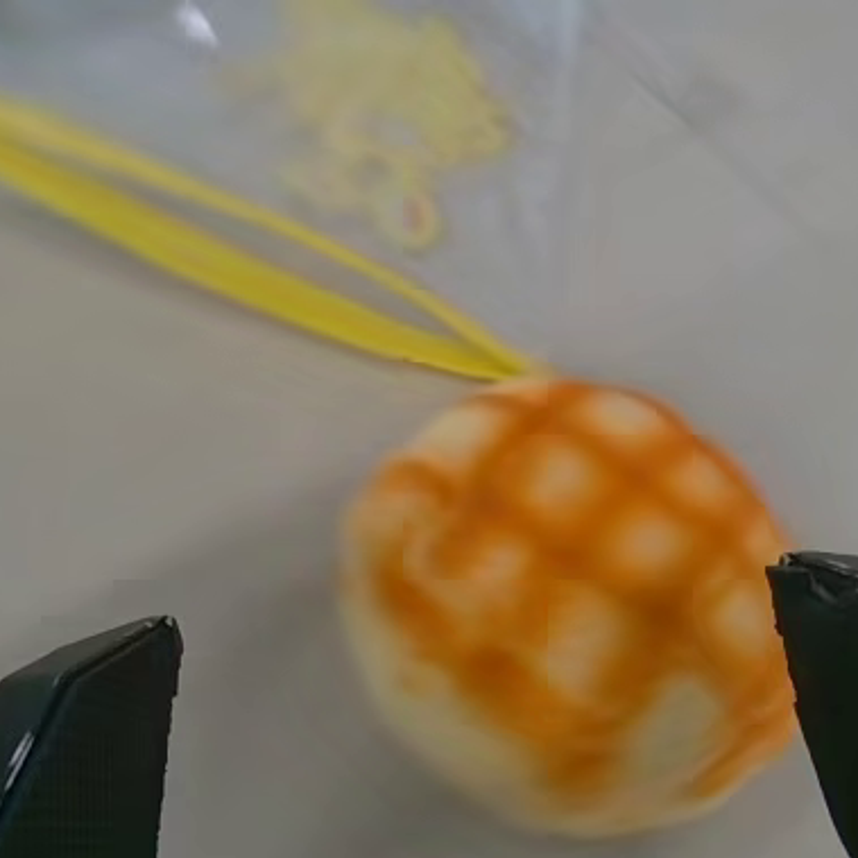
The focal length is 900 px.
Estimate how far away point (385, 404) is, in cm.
19.6
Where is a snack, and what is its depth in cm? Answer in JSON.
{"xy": [571, 603], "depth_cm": 14.1}
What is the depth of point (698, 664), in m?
0.14
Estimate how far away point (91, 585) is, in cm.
16.0
